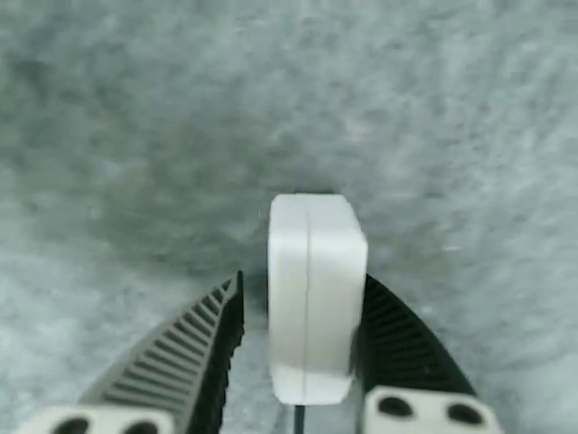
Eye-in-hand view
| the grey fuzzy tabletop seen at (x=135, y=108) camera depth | 10.7 centimetres |
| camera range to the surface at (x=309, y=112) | 10.8 centimetres |
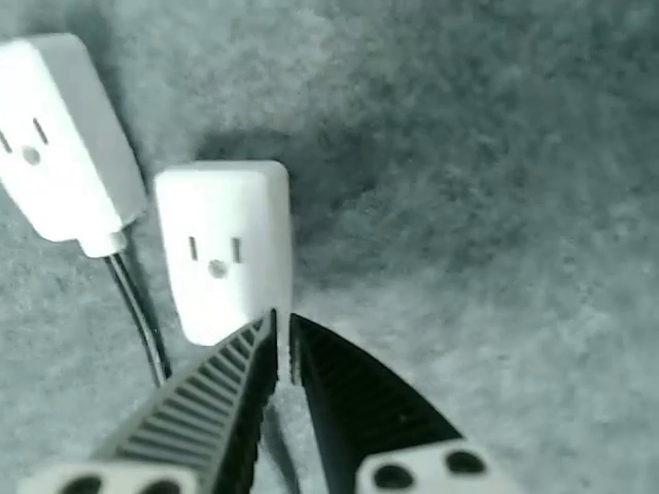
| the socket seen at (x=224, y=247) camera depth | 13.8 centimetres |
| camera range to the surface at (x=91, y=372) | 20.0 centimetres |
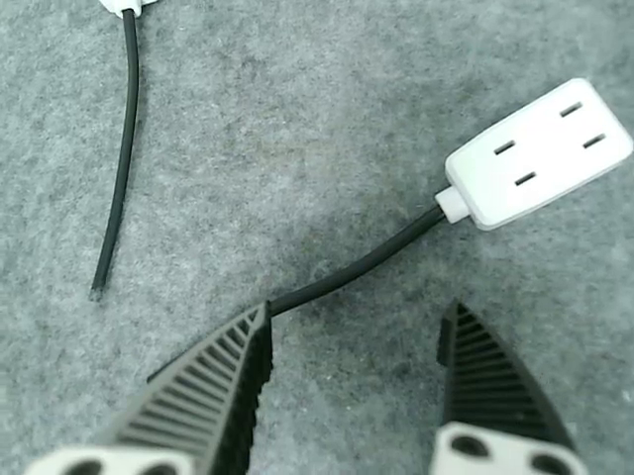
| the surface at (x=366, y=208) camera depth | 15.6 centimetres |
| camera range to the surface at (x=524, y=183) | 13.4 centimetres |
